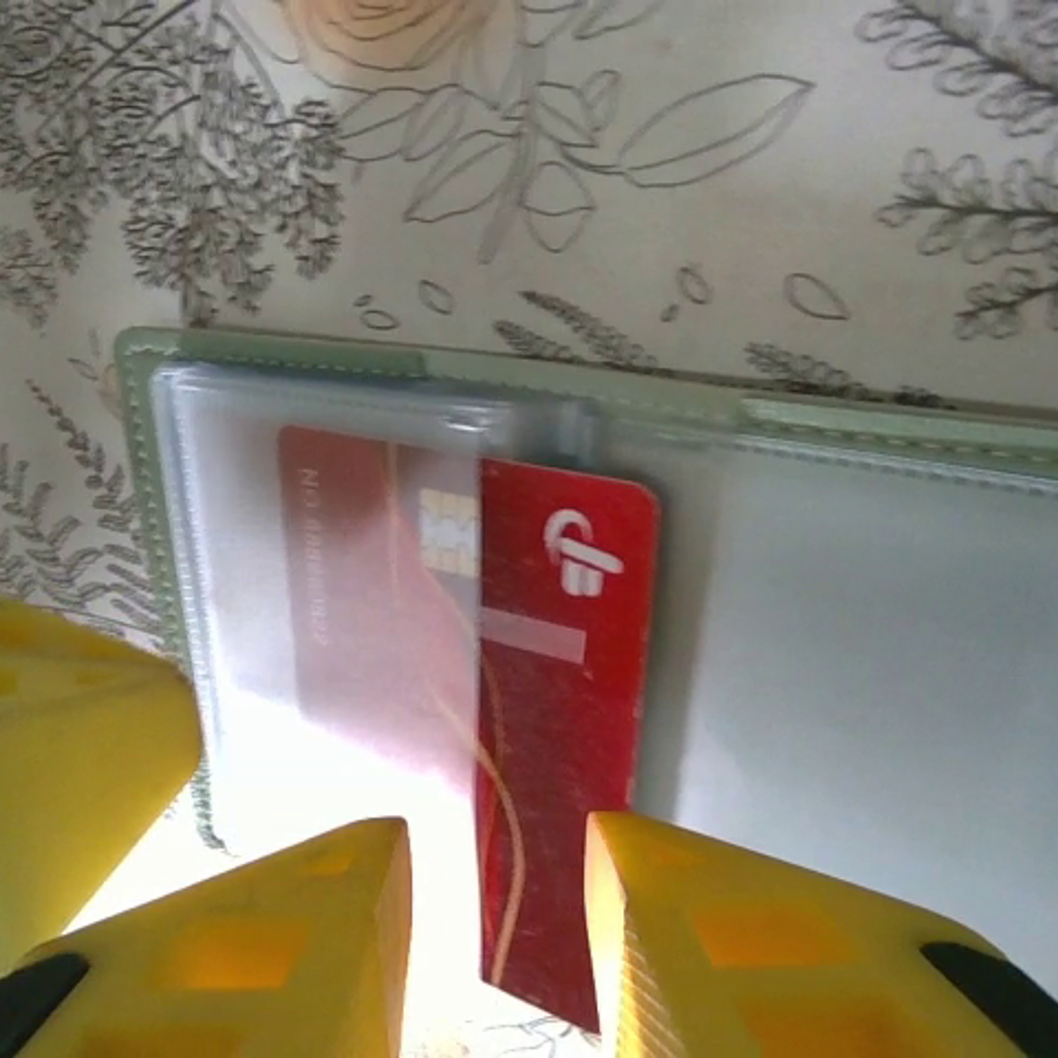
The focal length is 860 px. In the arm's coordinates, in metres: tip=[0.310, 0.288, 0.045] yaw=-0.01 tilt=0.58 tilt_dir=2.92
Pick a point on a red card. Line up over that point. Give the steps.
Red card: at (549, 728)
Where the gripper would land: (585, 762)
Offset right in the image: about -0.005 m
Offset up in the image: about 0.004 m
Image right, in the arm's axes = (cos(yaw), sin(yaw)) = (cos(-0.01), sin(-0.01)) = (1.000, -0.010)
Image up, in the arm's axes = (-sin(yaw), cos(yaw)) = (0.010, 1.000)
Move = offset right * image right + offset up * image up = -0.005 * (1.000, -0.010) + 0.004 * (0.010, 1.000) = (-0.005, 0.004) m
New position = tip + move = (0.310, 0.288) + (-0.005, 0.004) = (0.305, 0.292) m
Distance to move = sqrt((-0.005)^2 + 0.004^2) = 0.006 m
Lined up to begin with (within 0.02 m)? 0.006 < 0.02, so yes
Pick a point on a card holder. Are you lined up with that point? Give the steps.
Card holder: at (880, 638)
Where the gripper would land: (585, 762)
Offset right in the image: about 0.032 m
Offset up in the image: about 0.023 m
Image right, in the arm's axes = (cos(yaw), sin(yaw)) = (cos(-0.01), sin(-0.01)) = (1.000, -0.010)
Image up, in the arm's axes = (-sin(yaw), cos(yaw)) = (0.010, 1.000)
Move = offset right * image right + offset up * image up = 0.032 * (1.000, -0.010) + 0.023 * (0.010, 1.000) = (0.032, 0.023) m
New position = tip + move = (0.310, 0.288) + (0.032, 0.023) = (0.342, 0.311) m
Distance to move = sqrt(0.032^2 + 0.023^2) = 0.039 m
Lined up (within 0.02 m)? 0.039 >= 0.02, so no
